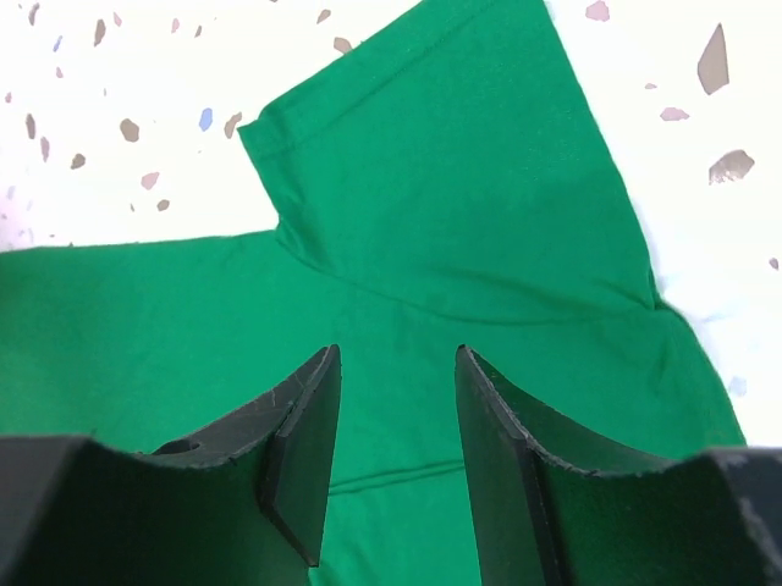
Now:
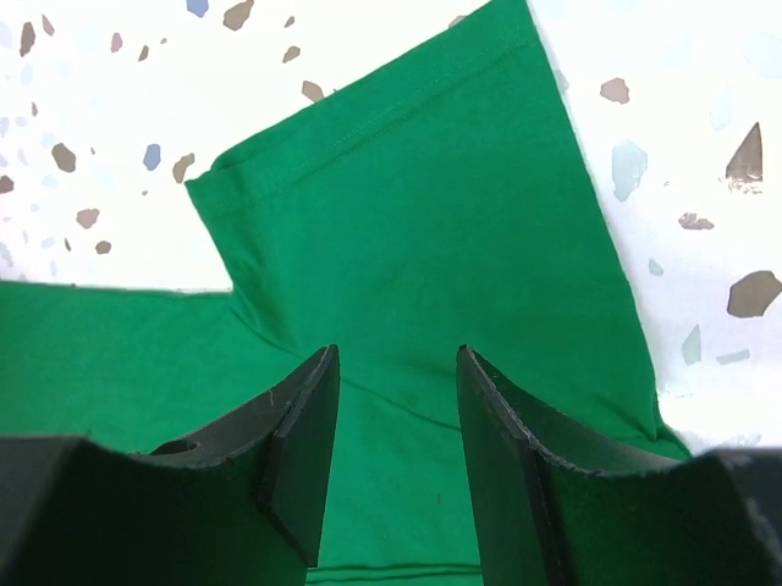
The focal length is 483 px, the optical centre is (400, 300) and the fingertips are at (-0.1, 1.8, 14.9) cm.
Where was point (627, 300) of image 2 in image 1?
[619, 188]
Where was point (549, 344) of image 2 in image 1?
[554, 237]
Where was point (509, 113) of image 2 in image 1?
[509, 40]
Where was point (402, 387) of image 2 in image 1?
[429, 291]
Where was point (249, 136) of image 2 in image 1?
[290, 88]
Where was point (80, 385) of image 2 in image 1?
[142, 332]
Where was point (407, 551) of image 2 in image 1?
[439, 450]
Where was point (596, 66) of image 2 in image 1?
out of view
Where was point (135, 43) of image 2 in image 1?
[190, 24]
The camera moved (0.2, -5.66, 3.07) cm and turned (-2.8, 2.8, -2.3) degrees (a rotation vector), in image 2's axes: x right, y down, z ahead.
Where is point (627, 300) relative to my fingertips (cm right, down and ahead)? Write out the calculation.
In image 1: (619, 188)
Lens distortion: small
Without the rotation = (619, 188) rotated by (2.8, -2.8, 2.3) degrees = (598, 174)
Shift in y = 174 - 300 = -126 px
Pixels from centre = 174 - 300 = -126 px
Depth = (focal length * move down - pixels from centre * move ahead) / shift = (483 * (-5.66) - (-126) * 3.07) / (-126) = (-2733.78 - (-386.82)) / (-126) = -2346.96 / (-126) = 18.6 cm
Right of the camera = (x - centre x) * depth / focal length = (627 - 400) * 18.6 / 483 = 8.7 cm
Down from the camera = (y - centre y) * depth / focal length = (300 - 300) * 18.6 / 483 = 0.0 cm
Offset = (right, down, depth) - fingertips = (8.7, 0.0, 18.6) - (-0.1, 1.8, 14.9) = (8.8, -1.8, 3.7) cm
Between the fingers? no
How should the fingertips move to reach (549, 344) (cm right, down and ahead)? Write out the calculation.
In image 1: (554, 237)
Lens distortion: small
Without the rotation = (554, 237) rotated by (2.8, -2.8, 2.3) degrees = (532, 220)
Shift in y = 220 - 344 = -124 px
Pixels from centre = 220 - 300 = -80 px
Depth = (focal length * move down - pixels from centre * move ahead) / shift = (483 * (-5.66) - (-80) * 3.07) / (-124) = (-2733.78 - (-245.6)) / (-124) = -2488.18 / (-124) = 20.1 cm
Right of the camera = (x - centre x) * depth / focal length = (549 - 400) * 20.1 / 483 = 6.2 cm
Down from the camera = (y - centre y) * depth / focal length = (344 - 300) * 20.1 / 483 = 1.8 cm
Offset = (right, down, depth) - fingertips = (6.2, 1.8, 20.1) - (-0.1, 1.8, 14.9) = (6.3, 0.0, 5.2) cm
Between the fingers? no
